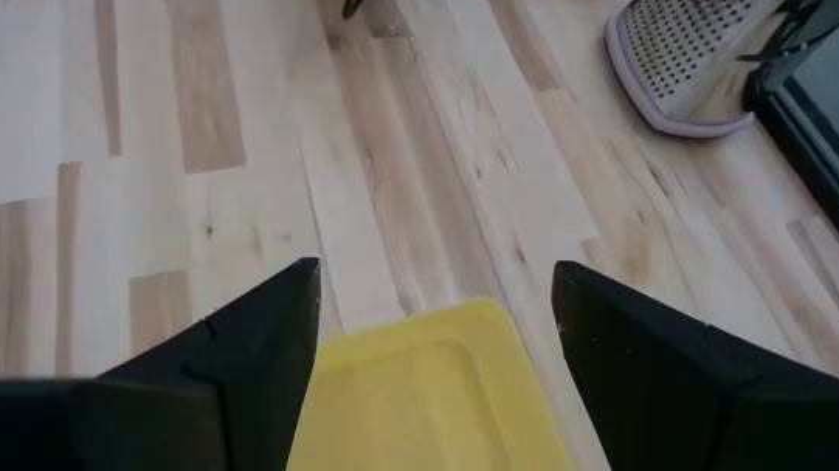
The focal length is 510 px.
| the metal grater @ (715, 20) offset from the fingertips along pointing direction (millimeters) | 317 |
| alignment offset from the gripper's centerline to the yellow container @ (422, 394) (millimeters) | 9 to the right / 183 down |
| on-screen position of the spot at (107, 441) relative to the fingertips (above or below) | below |
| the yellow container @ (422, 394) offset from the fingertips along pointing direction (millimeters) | 168 |
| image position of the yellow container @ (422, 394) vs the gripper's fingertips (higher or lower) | lower |
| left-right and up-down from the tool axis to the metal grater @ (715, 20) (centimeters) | 24.1 to the right / 4.6 up |
